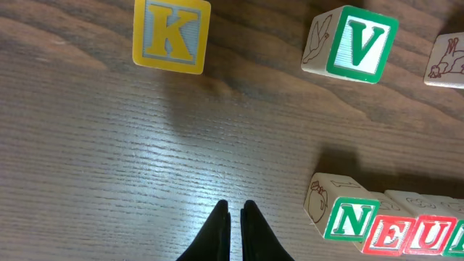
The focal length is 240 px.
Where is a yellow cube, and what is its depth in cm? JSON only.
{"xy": [171, 21], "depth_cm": 9.6}
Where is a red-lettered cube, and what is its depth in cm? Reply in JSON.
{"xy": [395, 221], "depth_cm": 14.3}
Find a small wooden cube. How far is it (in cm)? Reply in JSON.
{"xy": [341, 205], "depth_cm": 13.4}
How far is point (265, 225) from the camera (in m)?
0.074
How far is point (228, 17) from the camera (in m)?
0.126
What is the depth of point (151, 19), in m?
0.095
